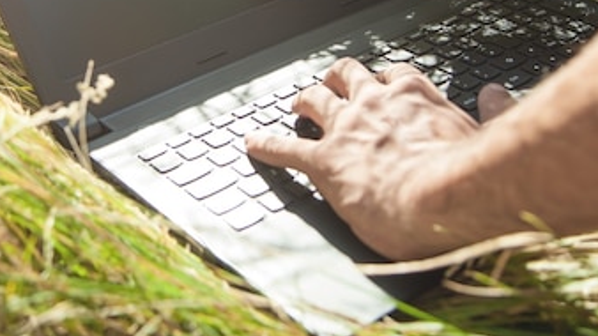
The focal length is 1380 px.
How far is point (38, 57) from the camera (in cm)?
87.8
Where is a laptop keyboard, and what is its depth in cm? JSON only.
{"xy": [432, 46], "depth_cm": 95.1}
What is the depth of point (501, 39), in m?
0.95
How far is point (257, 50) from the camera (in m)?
0.97
